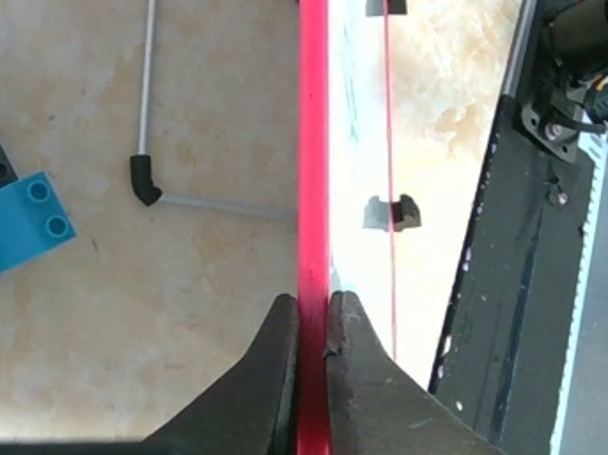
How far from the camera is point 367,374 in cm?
10.1

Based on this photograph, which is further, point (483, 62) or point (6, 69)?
point (483, 62)

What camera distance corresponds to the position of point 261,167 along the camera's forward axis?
436 millimetres

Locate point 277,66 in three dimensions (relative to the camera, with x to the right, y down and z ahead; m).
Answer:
(-0.016, -0.096, 0.456)

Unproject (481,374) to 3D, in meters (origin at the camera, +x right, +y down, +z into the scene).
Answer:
(0.119, 0.098, 0.513)

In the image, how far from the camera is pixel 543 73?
1.990 feet

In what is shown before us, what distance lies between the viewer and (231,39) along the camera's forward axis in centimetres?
43.9

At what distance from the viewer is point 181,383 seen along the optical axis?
1.260 ft

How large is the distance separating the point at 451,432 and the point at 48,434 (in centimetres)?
30.3

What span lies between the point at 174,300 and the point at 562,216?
34.0 cm

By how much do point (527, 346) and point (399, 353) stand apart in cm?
12.1

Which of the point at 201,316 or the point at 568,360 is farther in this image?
the point at 568,360

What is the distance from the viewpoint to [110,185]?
37.9 centimetres

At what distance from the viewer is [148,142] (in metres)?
0.396

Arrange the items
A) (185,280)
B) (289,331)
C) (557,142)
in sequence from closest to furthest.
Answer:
(289,331) < (185,280) < (557,142)

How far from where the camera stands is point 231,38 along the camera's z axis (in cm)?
43.9

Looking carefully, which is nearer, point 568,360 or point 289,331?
point 289,331

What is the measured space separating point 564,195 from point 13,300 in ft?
1.402

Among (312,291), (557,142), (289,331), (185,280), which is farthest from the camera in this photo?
(557,142)

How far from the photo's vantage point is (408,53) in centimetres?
53.0

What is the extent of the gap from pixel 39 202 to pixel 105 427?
0.367ft

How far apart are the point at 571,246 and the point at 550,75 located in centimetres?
13.9

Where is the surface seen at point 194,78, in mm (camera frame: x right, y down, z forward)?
(-60, -82, 419)
